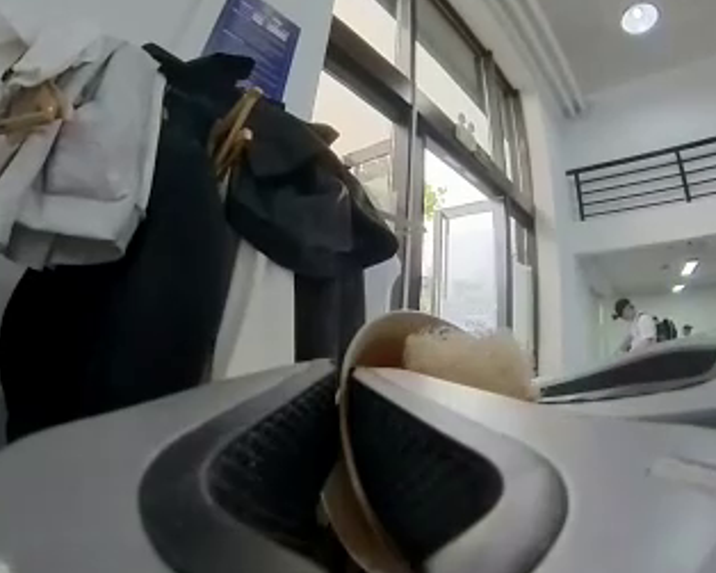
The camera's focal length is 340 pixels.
| the spot at [548, 218] depth | 3.92 m |
| the spot at [361, 142] depth | 2.11 m |
| the spot at [568, 300] depth | 3.98 m |
